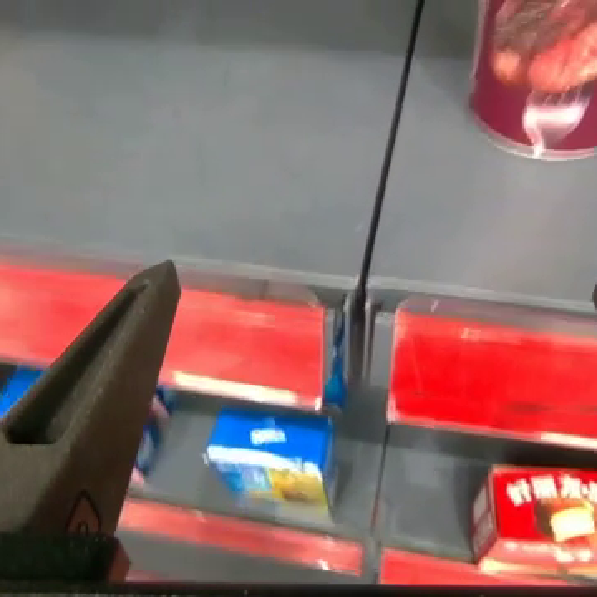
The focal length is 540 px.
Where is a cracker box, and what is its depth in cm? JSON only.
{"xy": [267, 455], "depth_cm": 46.1}
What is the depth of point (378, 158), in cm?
22.8
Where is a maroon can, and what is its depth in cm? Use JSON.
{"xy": [571, 52], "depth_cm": 18.8}
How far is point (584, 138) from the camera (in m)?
0.216
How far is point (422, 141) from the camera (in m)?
0.232
